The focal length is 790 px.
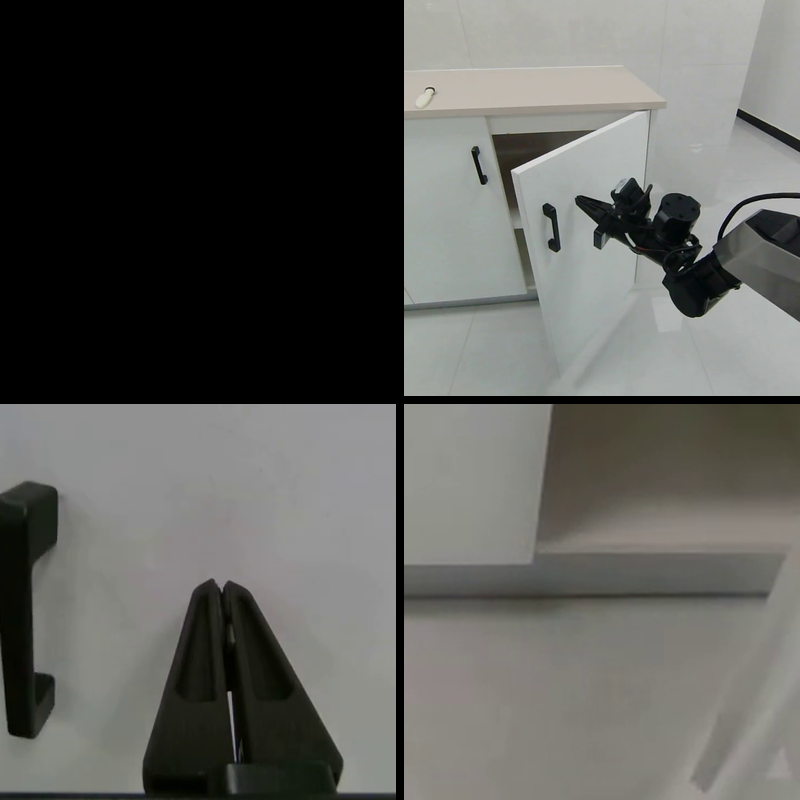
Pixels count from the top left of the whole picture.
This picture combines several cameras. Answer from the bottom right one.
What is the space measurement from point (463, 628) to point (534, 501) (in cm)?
19.9

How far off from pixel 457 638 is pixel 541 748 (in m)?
0.166

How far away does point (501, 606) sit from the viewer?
37.13 inches

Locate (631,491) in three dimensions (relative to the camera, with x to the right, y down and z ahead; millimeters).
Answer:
(32, -133, 949)

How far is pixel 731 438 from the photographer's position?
1.027 metres

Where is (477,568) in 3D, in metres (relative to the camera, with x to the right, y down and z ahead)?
(-0.147, -0.039, 0.906)

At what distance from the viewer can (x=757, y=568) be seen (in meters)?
1.000

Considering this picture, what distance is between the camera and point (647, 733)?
873 millimetres

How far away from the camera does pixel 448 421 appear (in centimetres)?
71.3

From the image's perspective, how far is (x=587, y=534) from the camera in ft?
2.947

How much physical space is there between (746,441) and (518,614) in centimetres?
37.1

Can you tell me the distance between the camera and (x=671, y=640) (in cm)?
95.6

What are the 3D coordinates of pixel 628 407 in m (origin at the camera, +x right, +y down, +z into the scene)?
(0.033, -0.257, 1.035)

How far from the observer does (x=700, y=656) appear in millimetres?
949

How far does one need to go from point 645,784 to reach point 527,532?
285 millimetres

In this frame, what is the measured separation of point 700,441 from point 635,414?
0.298 feet

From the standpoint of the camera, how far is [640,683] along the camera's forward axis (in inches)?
35.89
